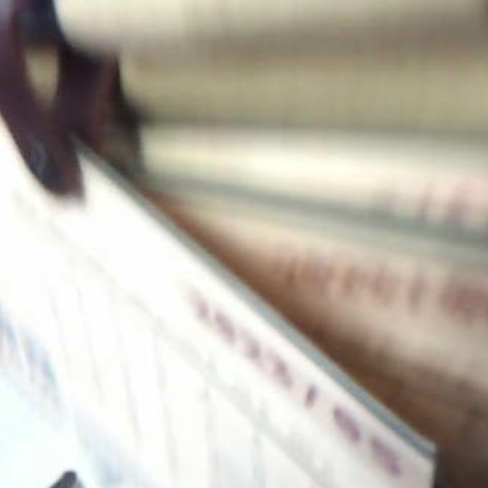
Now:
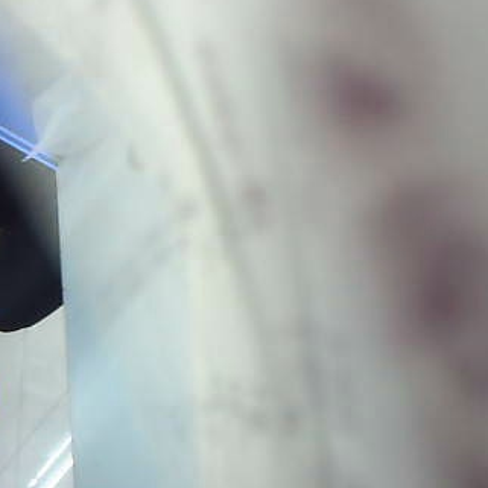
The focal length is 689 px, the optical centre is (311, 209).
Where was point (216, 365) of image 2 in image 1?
[8, 417]
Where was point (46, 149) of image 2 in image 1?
out of view
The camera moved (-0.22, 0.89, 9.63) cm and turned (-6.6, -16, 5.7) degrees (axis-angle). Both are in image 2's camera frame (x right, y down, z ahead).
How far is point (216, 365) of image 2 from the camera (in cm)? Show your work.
Match in image 1: (8, 417)
Lens distortion: small
Corrected for the turn = (8, 417) rotated by (6.6, 16, -5.7) degrees = (238, 338)
Shift in y = 338 - 365 = -27 px
Pixels from centre = 338 - 209 = 129 px
Depth = (focal length × move down - pixels from centre × move ahead) / shift = (689 × 0.89 - 129 × 9.63) / (-27) = (613.21 - 1242.27) / (-27) = -629.06 / (-27) = 23.3 cm
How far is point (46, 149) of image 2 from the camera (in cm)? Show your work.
Match in image 1: out of view, so can't triangulate
Depth by eye ≈ 48.7 cm
